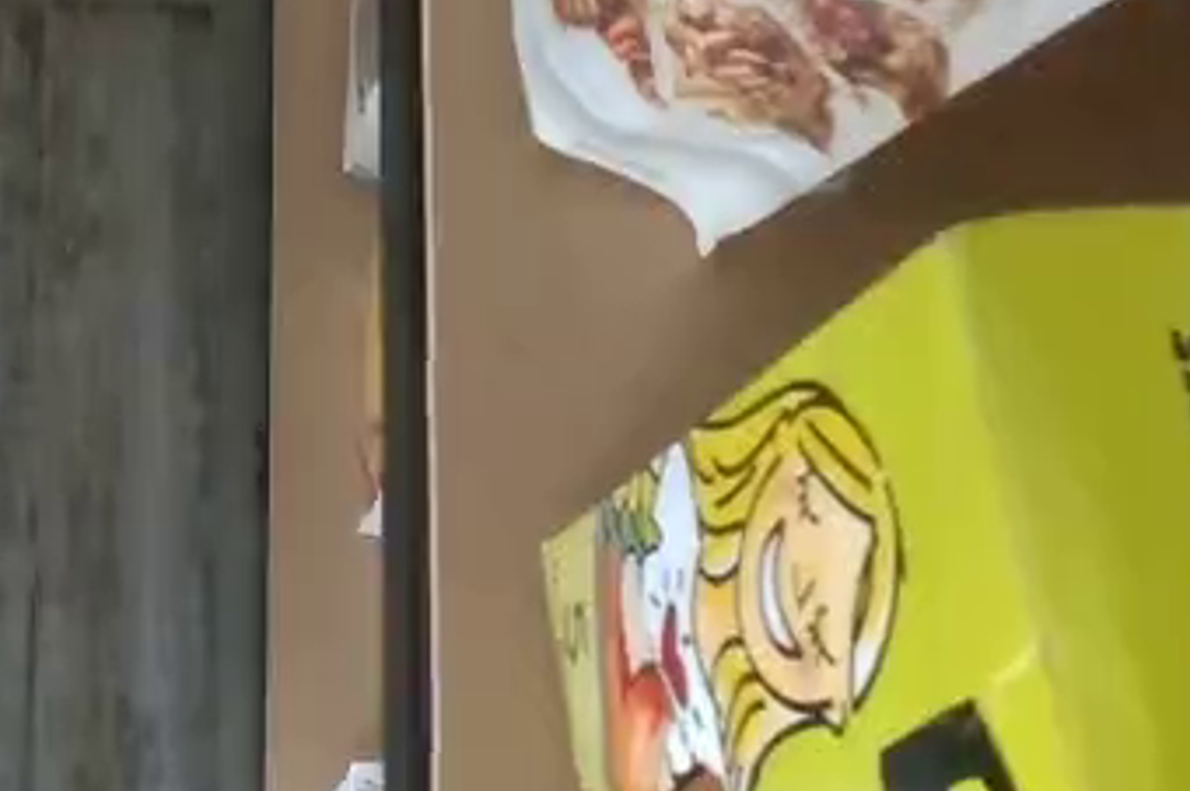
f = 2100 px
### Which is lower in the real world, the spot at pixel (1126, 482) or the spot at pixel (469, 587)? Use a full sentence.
The one that's lower is the spot at pixel (469, 587).

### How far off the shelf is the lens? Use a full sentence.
The lens's height over the shelf is 32.1 cm.

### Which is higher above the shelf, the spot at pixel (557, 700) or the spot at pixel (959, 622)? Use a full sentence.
Of the spot at pixel (557, 700) and the spot at pixel (959, 622), the spot at pixel (959, 622) is higher.

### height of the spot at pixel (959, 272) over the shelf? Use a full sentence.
The spot at pixel (959, 272) is 15.1 cm above the shelf.

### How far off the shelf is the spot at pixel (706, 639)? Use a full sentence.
Measured up from the shelf, the spot at pixel (706, 639) is at 7.5 cm.

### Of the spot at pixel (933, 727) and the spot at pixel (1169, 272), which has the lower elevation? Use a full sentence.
The one that's lower is the spot at pixel (933, 727).

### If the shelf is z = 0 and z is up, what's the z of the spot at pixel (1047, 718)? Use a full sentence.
Relative to the shelf, the height of the spot at pixel (1047, 718) is 14.9 cm.

